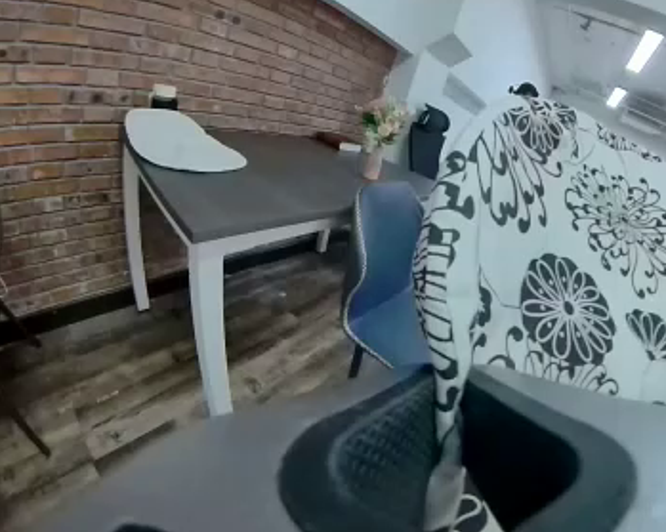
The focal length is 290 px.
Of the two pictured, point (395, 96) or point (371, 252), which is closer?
point (371, 252)

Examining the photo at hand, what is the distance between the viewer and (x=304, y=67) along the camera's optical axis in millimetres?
1258

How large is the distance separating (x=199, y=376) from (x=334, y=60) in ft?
5.17

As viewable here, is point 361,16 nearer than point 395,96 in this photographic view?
Yes

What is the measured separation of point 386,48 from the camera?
1.46 m

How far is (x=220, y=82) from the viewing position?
108.2 cm

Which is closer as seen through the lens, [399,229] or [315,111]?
[399,229]

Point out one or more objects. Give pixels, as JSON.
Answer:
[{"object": "fabric", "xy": [449, 399]}, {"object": "chair", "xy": [386, 285]}, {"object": "cushion", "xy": [592, 246]}]

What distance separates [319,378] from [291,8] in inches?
62.70

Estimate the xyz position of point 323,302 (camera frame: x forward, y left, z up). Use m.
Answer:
(1.651, 0.055, -0.199)

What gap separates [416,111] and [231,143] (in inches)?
49.05

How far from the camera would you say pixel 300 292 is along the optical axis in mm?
1680

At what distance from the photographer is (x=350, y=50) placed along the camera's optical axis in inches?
52.60

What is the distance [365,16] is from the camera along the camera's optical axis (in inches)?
43.31

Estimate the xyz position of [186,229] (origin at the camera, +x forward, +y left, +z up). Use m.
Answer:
(0.530, 0.265, 0.058)

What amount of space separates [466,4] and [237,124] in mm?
1471

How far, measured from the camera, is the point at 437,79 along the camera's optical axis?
5.367ft

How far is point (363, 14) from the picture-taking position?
1088 mm
